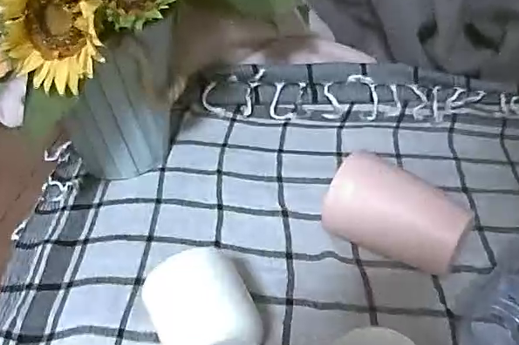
- To line the white cup at [199, 304] up horizontally with the pink cup at [383, 209] in the image, which way should it slide, left or right?
[A] right
[B] left
- [A]
- In standard image coordinates, where y grows downward, which of the white cup at [199, 304] or the pink cup at [383, 209] has the smaller y value?
[A] the pink cup
[B] the white cup
- [A]
- If this camera image were flipped horizontally once, which side of the white cup at [199, 304] would the pink cup at [383, 209] be on: right or left?
[A] right
[B] left
- [B]
